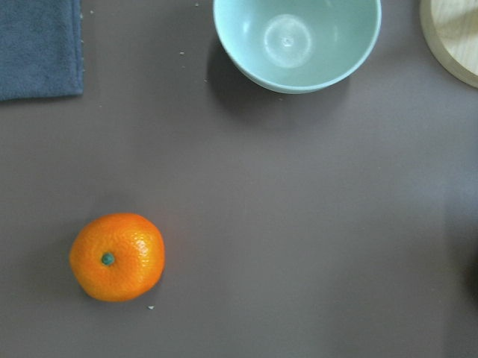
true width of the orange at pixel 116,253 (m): 0.07
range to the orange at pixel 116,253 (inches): 11
